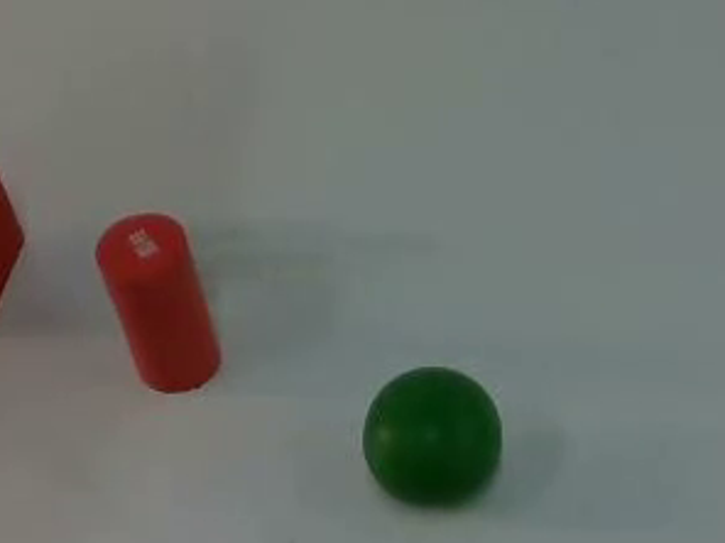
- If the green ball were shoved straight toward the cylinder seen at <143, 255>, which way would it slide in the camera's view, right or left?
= left
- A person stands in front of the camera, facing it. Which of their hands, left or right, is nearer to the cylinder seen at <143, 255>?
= right
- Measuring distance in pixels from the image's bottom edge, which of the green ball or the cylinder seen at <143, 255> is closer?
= the green ball
